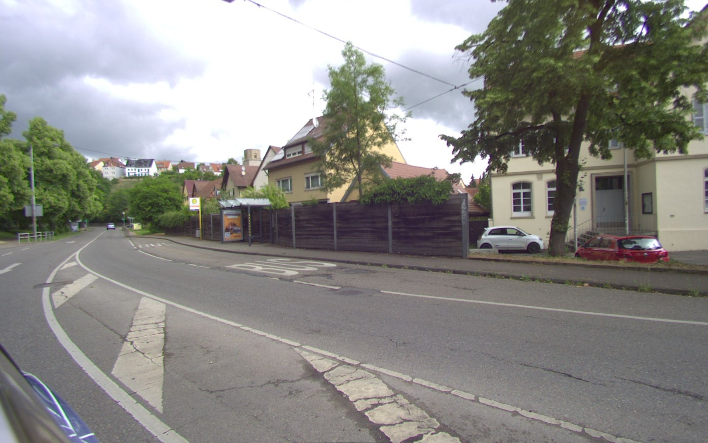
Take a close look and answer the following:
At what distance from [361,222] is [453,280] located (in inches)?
254

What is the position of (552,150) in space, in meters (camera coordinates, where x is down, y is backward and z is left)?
(-2.40, -12.93, -7.19)

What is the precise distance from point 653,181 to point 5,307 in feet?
83.9

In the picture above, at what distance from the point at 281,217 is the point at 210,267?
673cm

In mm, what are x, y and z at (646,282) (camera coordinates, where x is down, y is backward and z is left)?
(1176, -7137, -5785)

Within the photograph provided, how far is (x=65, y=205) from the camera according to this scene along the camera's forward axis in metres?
47.1

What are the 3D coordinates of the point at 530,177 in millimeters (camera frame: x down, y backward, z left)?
(-2594, -22780, -11250)

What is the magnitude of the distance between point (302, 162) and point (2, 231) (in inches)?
2410

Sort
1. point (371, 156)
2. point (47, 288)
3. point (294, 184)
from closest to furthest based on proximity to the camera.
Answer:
point (47, 288) < point (371, 156) < point (294, 184)

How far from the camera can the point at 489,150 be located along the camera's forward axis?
13.5m

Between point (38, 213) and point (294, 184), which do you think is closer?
point (294, 184)

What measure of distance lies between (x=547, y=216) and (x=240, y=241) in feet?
65.5

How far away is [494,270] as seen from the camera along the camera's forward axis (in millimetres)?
9332

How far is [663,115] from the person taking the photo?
38.1 feet

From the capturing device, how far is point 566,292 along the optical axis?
23.7 feet

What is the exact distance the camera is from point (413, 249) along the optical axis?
13.2 m

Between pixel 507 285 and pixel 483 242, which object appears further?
pixel 483 242

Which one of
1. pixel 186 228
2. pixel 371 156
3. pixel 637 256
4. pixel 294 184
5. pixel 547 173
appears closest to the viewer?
pixel 637 256

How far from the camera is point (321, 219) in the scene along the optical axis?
16.6m

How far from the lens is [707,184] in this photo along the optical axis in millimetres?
17815

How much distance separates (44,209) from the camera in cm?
4480

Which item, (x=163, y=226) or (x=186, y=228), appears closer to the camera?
(x=186, y=228)

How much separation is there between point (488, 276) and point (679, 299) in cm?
359
